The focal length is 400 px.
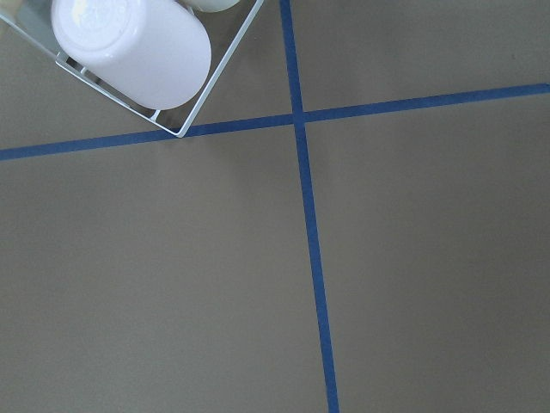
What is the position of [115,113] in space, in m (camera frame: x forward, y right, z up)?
(0.382, -0.153, 0.091)

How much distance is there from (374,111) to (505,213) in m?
0.157

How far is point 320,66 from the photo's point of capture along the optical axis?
1.244 feet

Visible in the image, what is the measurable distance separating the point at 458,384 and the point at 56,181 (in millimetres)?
428

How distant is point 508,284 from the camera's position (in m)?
0.376

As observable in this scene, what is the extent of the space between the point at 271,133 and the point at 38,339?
29.8cm

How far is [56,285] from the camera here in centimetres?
38.2

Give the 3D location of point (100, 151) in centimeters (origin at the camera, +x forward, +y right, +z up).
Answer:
(38.2, -16.7, 5.5)

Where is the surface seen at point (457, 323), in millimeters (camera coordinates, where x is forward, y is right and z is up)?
(377, 172, -109)

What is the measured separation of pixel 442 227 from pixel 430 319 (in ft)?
0.287

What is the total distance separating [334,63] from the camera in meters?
0.379

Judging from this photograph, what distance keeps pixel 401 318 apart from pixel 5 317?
37.9cm

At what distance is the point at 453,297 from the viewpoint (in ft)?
1.237

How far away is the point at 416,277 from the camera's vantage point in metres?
0.378

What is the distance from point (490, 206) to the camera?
0.377m

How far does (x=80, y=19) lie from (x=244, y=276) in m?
0.246

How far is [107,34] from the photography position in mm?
215

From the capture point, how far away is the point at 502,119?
0.377 meters
